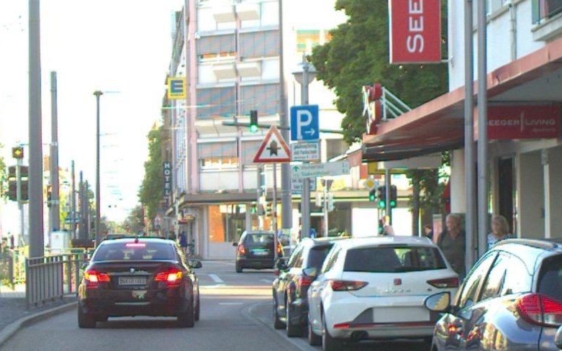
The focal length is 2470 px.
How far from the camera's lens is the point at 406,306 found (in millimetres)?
29456

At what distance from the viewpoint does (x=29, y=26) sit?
174 ft

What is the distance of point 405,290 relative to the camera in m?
29.6

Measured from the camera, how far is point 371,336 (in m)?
29.7

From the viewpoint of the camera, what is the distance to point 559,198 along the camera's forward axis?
4176 centimetres

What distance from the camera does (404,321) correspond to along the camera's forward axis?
1159 inches

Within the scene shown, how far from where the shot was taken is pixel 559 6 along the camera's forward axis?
3978cm

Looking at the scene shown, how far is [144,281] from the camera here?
128 ft
